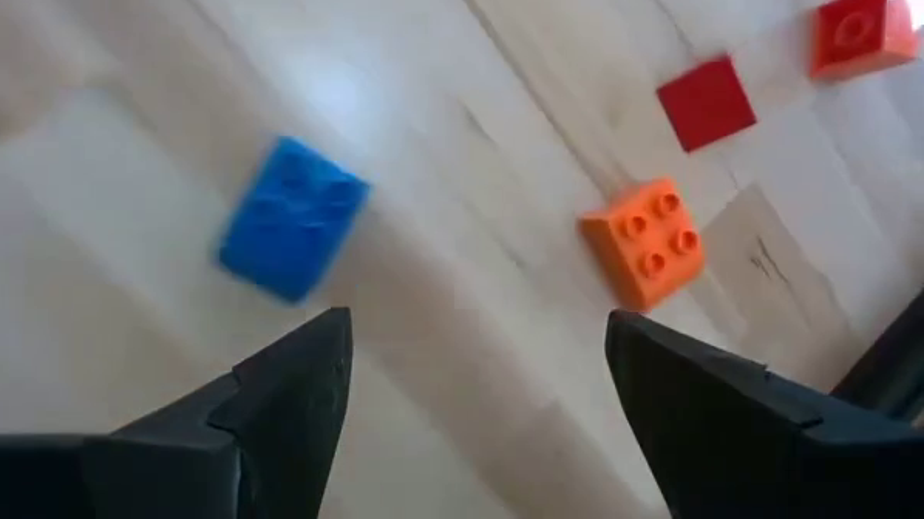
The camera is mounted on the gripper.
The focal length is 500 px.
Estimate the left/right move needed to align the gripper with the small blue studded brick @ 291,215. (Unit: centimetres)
left by 5.6
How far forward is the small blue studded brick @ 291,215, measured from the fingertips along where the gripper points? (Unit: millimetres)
50
